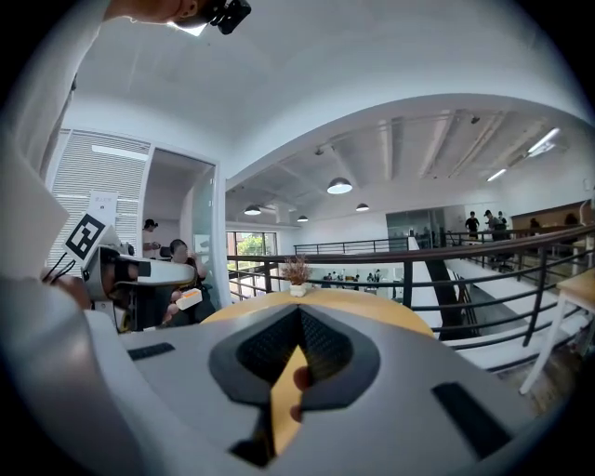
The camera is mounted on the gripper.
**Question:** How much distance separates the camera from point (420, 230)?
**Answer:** 4.2 m

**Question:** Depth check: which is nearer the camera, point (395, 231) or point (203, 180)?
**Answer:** point (203, 180)

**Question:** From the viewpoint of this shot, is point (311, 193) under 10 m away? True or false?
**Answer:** true

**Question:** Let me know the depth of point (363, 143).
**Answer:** 2.9 m

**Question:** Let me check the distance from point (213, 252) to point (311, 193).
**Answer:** 4.8 m

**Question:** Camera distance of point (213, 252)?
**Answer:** 1.6 m

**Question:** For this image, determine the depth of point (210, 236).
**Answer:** 1.6 m

